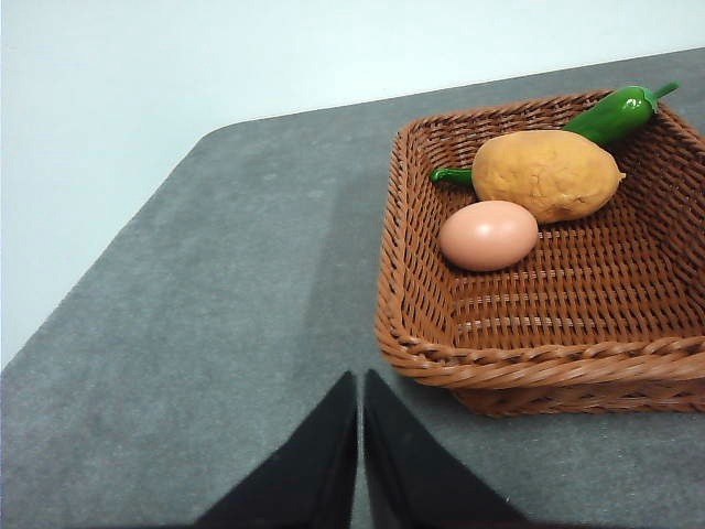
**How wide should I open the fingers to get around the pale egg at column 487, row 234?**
5.9 centimetres

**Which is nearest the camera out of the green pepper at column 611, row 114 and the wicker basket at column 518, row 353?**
the wicker basket

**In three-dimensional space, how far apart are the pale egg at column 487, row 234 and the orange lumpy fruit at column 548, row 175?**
5.9 centimetres

